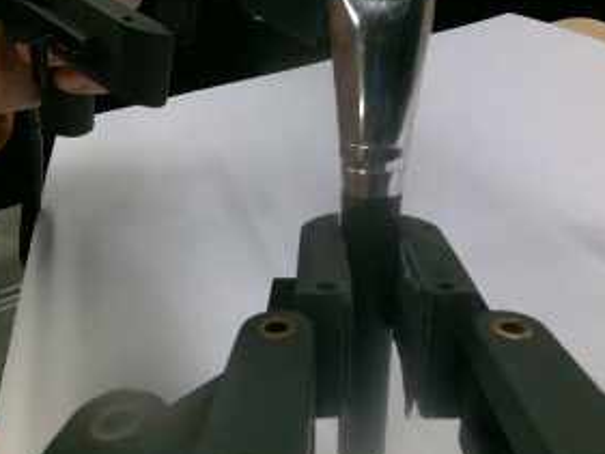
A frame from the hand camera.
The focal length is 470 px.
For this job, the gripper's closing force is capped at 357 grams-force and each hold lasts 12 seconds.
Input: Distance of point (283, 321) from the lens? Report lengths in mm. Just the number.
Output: 71
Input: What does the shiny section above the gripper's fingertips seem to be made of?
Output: Polished metal
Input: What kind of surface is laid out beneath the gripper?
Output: It is a plain white, flat sheet that looks like paper.
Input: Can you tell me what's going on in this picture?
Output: A black two-fingered gripper is holding an upright object with a dark handle and a shiny silver upper part, which looks like a brush whose tip is out of view. Below it is a plain white sheet. At the upper left, part of a hand can be seen next to another black device.
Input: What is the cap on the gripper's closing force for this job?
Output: The closing force is capped at 357 grams-force.
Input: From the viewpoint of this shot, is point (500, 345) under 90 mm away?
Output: yes
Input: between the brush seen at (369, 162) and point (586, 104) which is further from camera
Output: point (586, 104)
